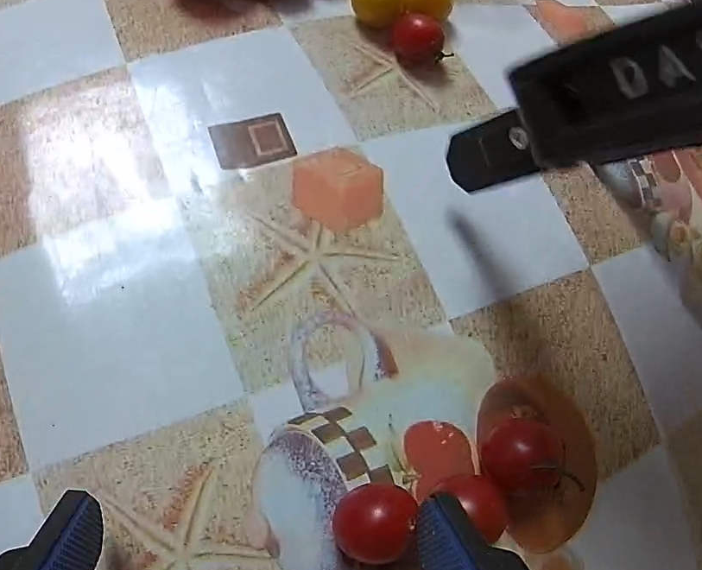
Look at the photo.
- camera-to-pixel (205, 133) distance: 16.7 cm.
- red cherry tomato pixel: (373, 522)
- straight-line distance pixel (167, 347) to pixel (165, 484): 3.7 cm.
